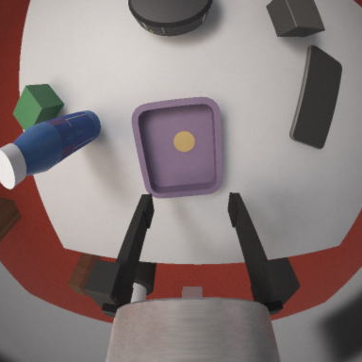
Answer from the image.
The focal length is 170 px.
Now find how far the coin near <184, 140> is from the tray near <172, 162>. Answer in a sentence.
I'd say 32 mm.
what depth is the phone near <316, 98> at
Answer in a sentence.
I'd say 159 mm.
Which is closer to where the photo was taken from, the cube near <37, 104> or the point at <165, 270>? Tell me briefly.
The cube near <37, 104>, it seems.
Please report the distance between the lens and the point at <282, 86>. Tell me briefly.
Looks like 165 mm.
Which of these two is further from the camera: the bottle near <44, 146>, the tray near <172, 162>? Answer in a sentence.
I think the tray.
What's the distance from my viewpoint to the coin near <184, 140>? Tell me briefly.
Around 199 mm.
